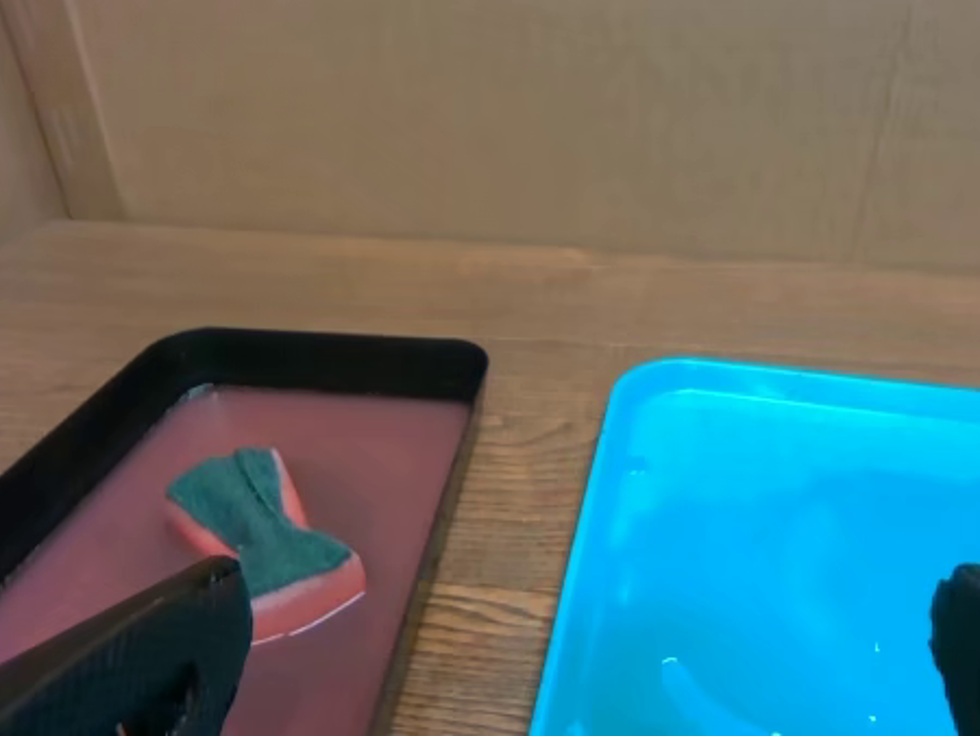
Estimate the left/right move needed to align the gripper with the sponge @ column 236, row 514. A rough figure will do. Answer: Left 15 cm.
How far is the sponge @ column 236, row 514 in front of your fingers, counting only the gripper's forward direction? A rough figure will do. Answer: 16 cm.
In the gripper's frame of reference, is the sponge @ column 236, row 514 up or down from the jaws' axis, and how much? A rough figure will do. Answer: Down 12 cm.
